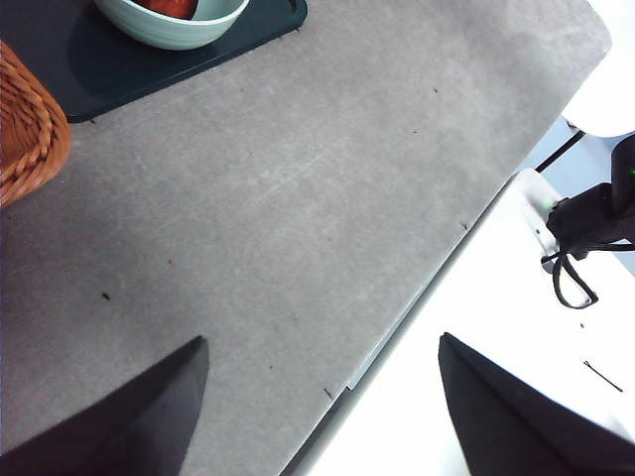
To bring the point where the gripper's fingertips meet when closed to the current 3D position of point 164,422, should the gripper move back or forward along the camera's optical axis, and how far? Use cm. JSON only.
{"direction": "back", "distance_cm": 2.9}

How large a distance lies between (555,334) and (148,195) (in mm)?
395

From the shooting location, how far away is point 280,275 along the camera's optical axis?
0.332m

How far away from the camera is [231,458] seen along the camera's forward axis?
10.81 inches

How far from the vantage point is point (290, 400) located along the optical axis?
0.303m

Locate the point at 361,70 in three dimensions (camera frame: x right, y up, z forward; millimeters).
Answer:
(36, 168, 451)

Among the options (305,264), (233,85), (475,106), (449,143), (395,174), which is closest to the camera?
(305,264)

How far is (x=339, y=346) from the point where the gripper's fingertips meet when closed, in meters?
0.216

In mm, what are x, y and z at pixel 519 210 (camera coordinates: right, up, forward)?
(210, 30, 488)

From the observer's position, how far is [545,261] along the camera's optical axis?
1.567 feet

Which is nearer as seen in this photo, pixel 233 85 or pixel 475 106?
pixel 233 85

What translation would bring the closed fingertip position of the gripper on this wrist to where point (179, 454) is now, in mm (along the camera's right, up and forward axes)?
(-34, -20, -20)

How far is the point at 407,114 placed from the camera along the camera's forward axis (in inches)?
18.13

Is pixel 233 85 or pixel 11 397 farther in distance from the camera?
pixel 233 85

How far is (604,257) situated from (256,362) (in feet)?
1.454

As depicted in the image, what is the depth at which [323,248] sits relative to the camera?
35.7cm

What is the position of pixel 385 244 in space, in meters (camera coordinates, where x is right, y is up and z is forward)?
(0.052, -0.005, 0.387)

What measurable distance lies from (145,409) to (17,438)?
203 millimetres

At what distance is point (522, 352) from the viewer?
1.373 ft

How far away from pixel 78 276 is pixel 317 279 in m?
0.159

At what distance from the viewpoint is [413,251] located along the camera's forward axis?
399 mm

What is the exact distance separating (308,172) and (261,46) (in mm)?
126

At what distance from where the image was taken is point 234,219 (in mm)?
330

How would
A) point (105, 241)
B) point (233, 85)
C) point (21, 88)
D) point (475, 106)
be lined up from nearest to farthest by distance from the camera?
1. point (21, 88)
2. point (105, 241)
3. point (233, 85)
4. point (475, 106)

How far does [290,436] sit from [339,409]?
0.138ft

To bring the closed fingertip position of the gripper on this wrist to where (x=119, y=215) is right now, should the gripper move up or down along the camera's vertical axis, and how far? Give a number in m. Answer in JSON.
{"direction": "up", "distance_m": 0.045}

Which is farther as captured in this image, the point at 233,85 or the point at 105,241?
the point at 233,85
